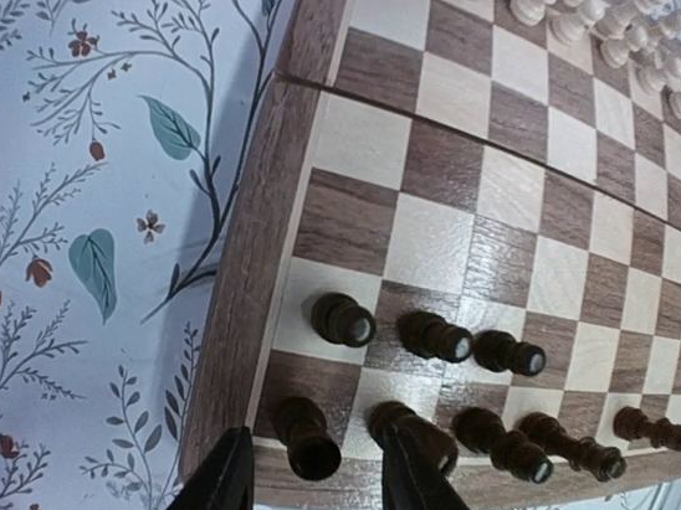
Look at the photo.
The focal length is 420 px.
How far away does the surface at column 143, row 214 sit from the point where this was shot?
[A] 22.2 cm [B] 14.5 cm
[B]
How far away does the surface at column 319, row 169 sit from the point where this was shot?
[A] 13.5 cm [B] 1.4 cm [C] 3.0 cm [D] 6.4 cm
[A]
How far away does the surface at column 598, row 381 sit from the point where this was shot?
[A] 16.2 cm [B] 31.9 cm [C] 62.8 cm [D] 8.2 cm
[A]
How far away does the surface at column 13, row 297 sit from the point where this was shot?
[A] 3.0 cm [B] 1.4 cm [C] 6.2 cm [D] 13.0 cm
[D]
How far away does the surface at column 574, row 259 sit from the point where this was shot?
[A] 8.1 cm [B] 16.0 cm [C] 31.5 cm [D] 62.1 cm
[B]
